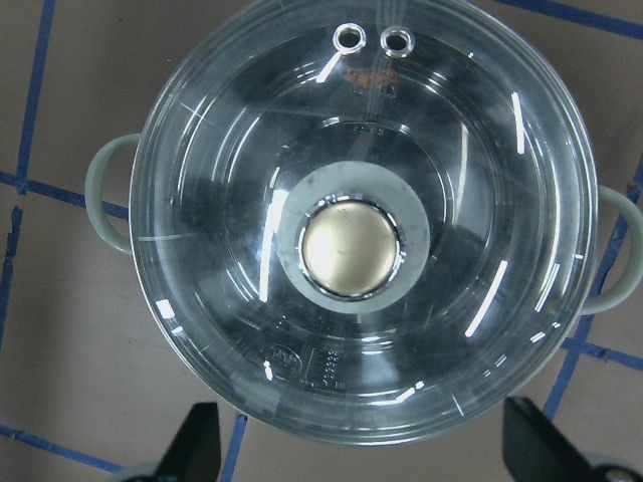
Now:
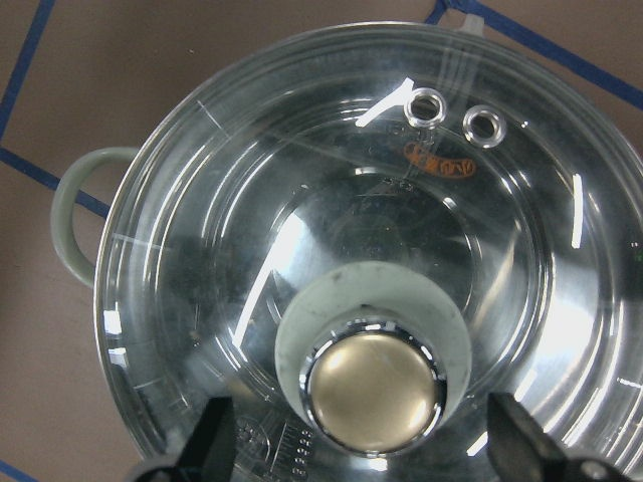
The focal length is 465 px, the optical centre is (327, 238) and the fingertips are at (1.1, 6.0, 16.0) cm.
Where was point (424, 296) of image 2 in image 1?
[379, 179]
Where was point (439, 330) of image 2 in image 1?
[397, 202]
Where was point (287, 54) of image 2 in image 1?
[240, 26]
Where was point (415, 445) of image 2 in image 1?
[392, 284]
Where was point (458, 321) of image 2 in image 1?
[411, 194]
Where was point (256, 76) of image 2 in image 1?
[220, 50]
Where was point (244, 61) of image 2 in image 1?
[208, 39]
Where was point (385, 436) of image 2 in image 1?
[367, 280]
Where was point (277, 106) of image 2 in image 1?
[246, 74]
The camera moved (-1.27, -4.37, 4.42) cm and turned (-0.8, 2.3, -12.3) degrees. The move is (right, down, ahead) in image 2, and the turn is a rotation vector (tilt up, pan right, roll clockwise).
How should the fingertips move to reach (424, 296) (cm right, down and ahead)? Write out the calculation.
In image 1: (379, 179)
Lens distortion: small
With the camera's turn undone = (379, 179) rotated by (0.8, -2.3, 12.3) degrees = (372, 183)
Shift in y = 183 - 296 = -113 px
Pixels from centre = 183 - 238 = -55 px
Depth = (focal length * move down - pixels from centre * move ahead) / shift = (465 * (-4.37) - (-55) * 4.42) / (-113) = (-2032.05 - (-243.1)) / (-113) = -1788.95 / (-113) = 15.8 cm
Right of the camera = (x - centre x) * depth / focal length = (424 - 327) * 15.8 / 465 = 3.3 cm
Down from the camera = (y - centre y) * depth / focal length = (296 - 238) * 15.8 / 465 = 2.0 cm
Offset = (right, down, depth) - fingertips = (3.3, 2.0, 15.8) - (1.1, 6.0, 16.0) = (2.2, -4.0, -0.2) cm
Between the fingers? no
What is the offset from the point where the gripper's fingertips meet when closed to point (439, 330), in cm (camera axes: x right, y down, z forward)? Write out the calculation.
In image 1: (397, 202)
Lens distortion: small
With the camera's turn undone = (397, 202) rotated by (0.8, -2.3, 12.3) degrees = (385, 209)
Shift in y = 209 - 330 = -121 px
Pixels from centre = 209 - 238 = -29 px
Depth = (focal length * move down - pixels from centre * move ahead) / shift = (465 * (-4.37) - (-29) * 4.42) / (-121) = (-2032.05 - (-128.18)) / (-121) = -1903.87 / (-121) = 15.7 cm
Right of the camera = (x - centre x) * depth / focal length = (439 - 327) * 15.7 / 465 = 3.8 cm
Down from the camera = (y - centre y) * depth / focal length = (330 - 238) * 15.7 / 465 = 3.1 cm
Offset = (right, down, depth) - fingertips = (3.8, 3.1, 15.7) - (1.1, 6.0, 16.0) = (2.7, -2.9, -0.3) cm
Between the fingers? no
